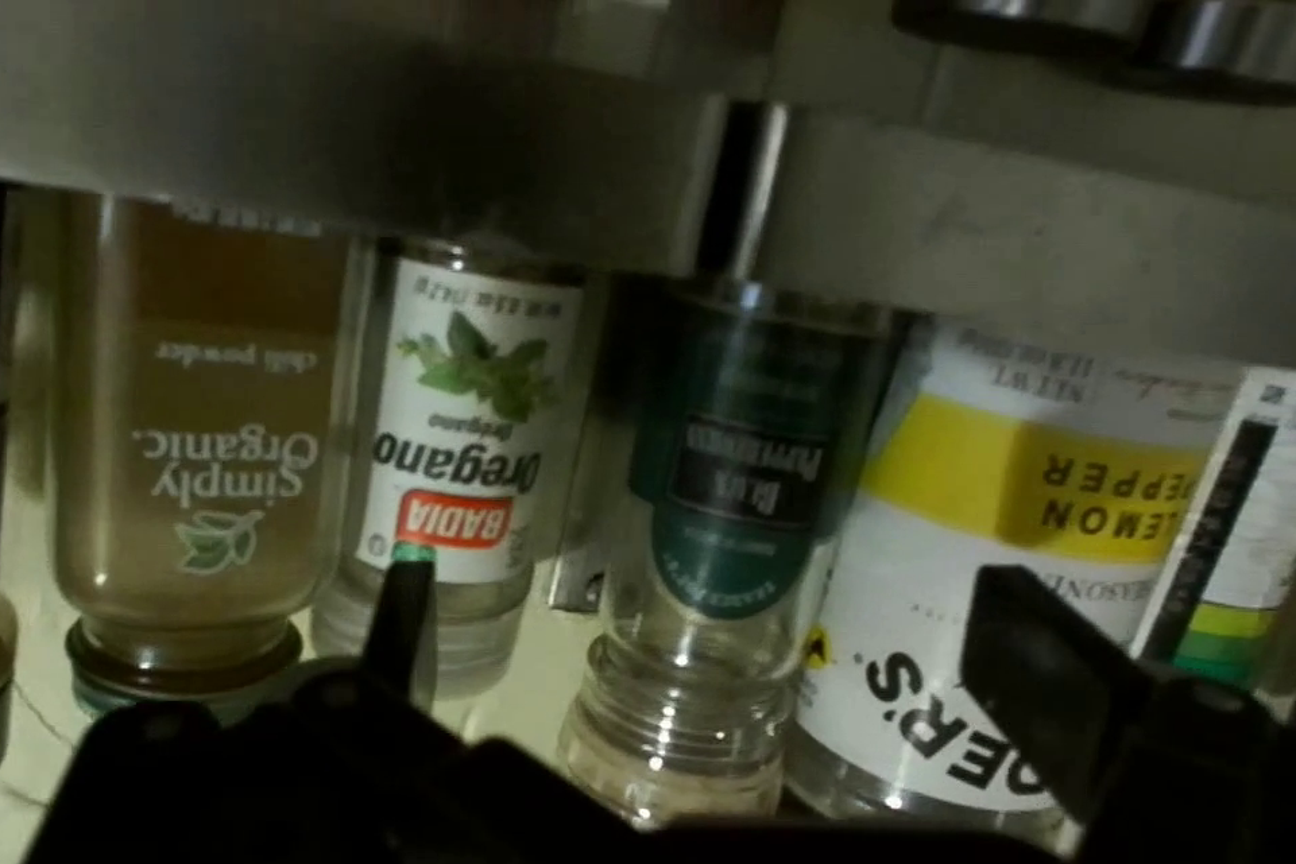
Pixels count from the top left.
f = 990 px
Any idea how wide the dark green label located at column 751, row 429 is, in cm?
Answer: Close to 4.0 centimetres.
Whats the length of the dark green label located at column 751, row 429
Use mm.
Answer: Best guess, 56 millimetres.
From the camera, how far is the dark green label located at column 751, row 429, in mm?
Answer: Estimated at 178 millimetres.
